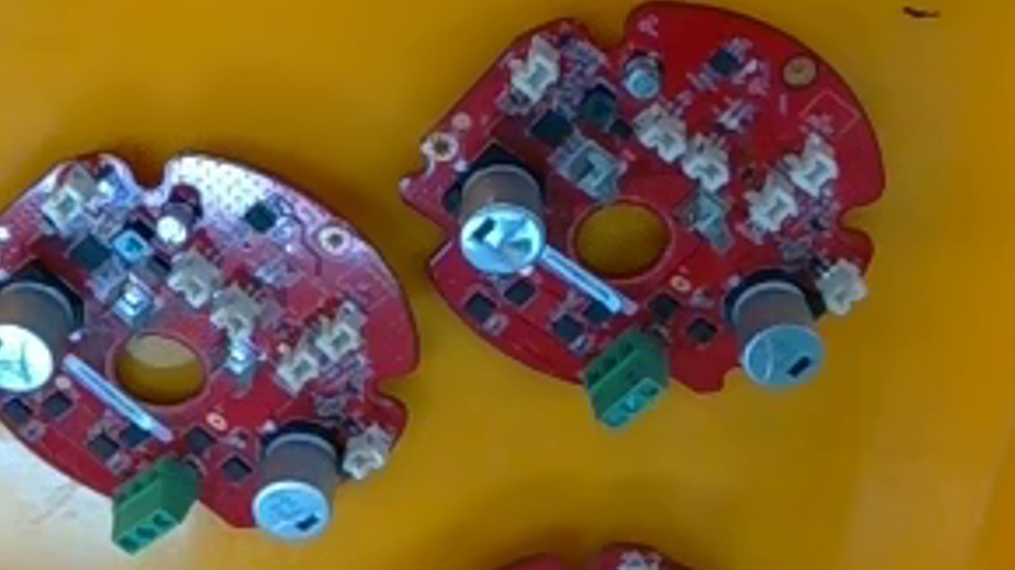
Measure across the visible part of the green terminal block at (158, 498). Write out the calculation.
Actual span ≈ 2.0 cm
Edges: (112, 532), (195, 473)
Span in pixels = √((195 - 112)² + (532 - 473)²) = 102 px
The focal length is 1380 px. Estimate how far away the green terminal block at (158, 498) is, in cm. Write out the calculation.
Distance from the camera = focal length · actual span / span in pixels = 1380 · 2.0 / 102 = 27.1 cm
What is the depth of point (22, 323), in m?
0.258
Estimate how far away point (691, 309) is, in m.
0.288
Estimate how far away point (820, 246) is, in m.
0.280
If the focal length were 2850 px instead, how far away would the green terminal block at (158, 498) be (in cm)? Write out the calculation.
Distance from the camera = focal length · actual span / span in pixels = 2850 · 2.0 / 102 = 55.9 cm
